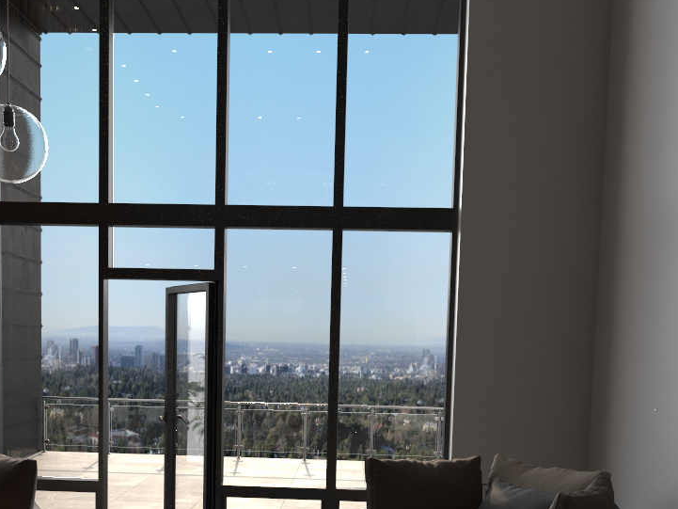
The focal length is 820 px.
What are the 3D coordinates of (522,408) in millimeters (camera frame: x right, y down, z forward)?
(1295, 1078, 5759)

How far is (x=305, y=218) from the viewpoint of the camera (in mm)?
6088

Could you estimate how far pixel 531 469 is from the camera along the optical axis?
15.3 ft

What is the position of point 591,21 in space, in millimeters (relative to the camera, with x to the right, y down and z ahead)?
(1699, -1533, 6034)

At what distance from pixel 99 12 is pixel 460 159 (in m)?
2.79

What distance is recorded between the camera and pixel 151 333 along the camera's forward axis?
2357cm

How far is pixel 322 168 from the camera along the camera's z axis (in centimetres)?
623

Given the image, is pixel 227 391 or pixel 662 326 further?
pixel 227 391

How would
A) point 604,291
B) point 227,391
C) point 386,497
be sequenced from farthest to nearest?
point 227,391 > point 604,291 > point 386,497

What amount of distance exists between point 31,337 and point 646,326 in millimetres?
4303

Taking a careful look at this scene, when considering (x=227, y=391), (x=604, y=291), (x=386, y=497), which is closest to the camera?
(x=386, y=497)

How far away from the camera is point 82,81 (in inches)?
249

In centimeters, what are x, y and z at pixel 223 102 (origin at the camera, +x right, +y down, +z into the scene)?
(-83, -107, 619)

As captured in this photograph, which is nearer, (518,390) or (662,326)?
(662,326)

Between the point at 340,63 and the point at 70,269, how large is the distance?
248 cm

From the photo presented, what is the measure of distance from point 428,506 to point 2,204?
383 cm

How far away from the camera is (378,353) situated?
6.08 m

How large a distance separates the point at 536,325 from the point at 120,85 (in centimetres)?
348

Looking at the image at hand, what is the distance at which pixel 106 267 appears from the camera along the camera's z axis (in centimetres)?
608

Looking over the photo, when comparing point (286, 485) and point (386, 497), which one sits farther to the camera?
point (286, 485)

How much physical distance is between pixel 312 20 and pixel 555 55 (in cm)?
172

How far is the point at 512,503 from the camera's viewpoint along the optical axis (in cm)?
425

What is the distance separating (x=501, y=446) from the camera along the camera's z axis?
5732mm
